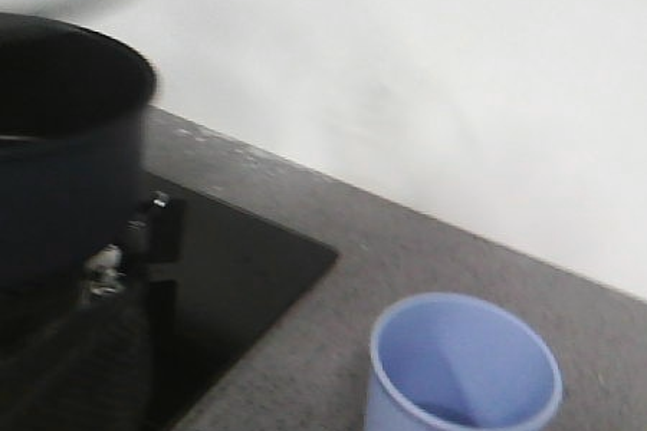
On a centred gripper, which side is a bumper pad against the pot near (51, 94) least needed, left or right?
=> right
If the photo were flipped horizontally, which side would the pale blue cup be on, left or right?
=> left
If the photo were mistakenly rotated 180 degrees and then flipped top-to-bottom, which side of centre would the pale blue cup be on, left or right?
=> left
Someone sees this photo reflected in a mirror. Which half, left or right, should they look at to find the part of the pot near (51, 94)?
=> right
